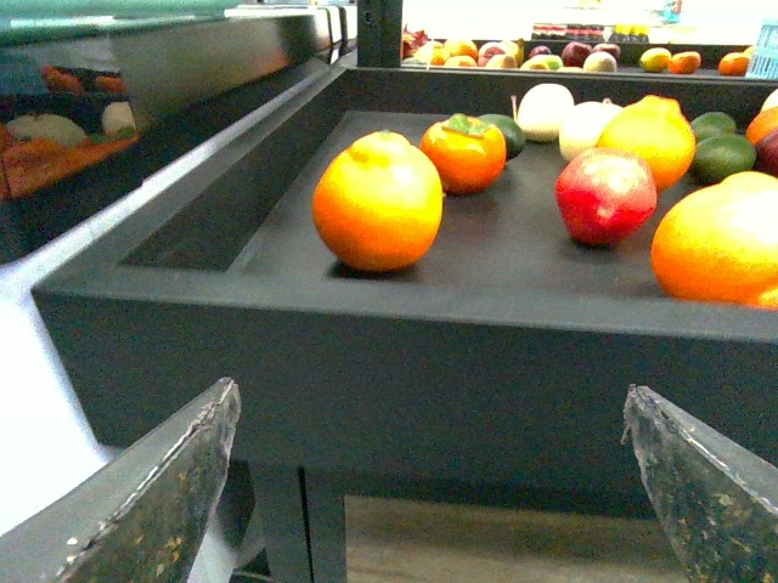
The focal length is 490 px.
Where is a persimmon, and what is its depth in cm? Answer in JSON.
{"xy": [466, 152], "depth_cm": 45.3}
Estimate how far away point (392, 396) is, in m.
0.192
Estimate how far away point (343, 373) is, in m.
0.189
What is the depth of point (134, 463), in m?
0.072
